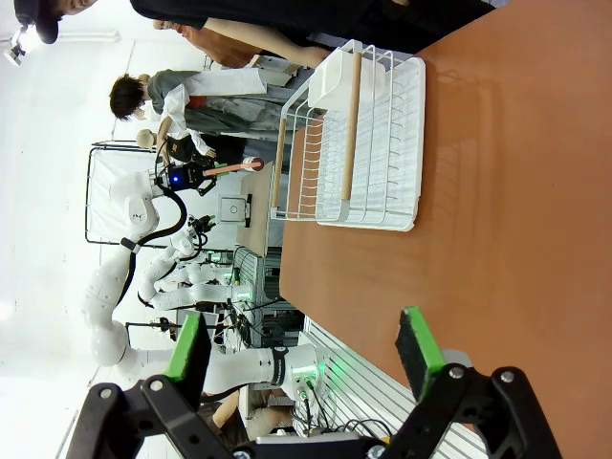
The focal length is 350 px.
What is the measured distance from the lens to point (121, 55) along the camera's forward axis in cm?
282.6

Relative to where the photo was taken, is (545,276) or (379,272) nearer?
(545,276)

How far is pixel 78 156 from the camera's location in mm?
2740

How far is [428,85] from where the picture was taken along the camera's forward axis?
571mm

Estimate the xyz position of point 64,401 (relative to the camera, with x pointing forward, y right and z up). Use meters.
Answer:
(2.541, -2.393, -1.630)

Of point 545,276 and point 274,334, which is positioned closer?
point 545,276

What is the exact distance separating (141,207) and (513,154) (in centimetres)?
83.0

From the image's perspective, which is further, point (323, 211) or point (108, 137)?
point (108, 137)

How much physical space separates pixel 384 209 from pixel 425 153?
0.426ft

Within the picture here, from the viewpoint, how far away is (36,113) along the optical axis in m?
2.550

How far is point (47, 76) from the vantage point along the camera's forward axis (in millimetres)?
2556

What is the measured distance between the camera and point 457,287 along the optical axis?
47.4cm

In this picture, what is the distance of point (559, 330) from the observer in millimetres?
300

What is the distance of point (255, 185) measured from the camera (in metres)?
2.667

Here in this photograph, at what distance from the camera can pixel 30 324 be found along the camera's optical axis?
2582mm

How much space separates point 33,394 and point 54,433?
0.692 meters

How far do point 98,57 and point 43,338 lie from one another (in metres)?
2.887

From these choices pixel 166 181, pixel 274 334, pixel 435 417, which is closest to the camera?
pixel 435 417

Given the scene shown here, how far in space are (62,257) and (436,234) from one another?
334.3 centimetres

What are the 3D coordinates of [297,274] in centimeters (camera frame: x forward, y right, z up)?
(120.6, -3.1, -13.5)

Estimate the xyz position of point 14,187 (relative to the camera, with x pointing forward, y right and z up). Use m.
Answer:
(2.507, -2.869, 0.476)

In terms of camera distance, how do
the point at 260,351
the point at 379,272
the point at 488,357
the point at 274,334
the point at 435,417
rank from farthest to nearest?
the point at 274,334 > the point at 260,351 > the point at 379,272 > the point at 488,357 > the point at 435,417

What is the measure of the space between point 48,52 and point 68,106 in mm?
776
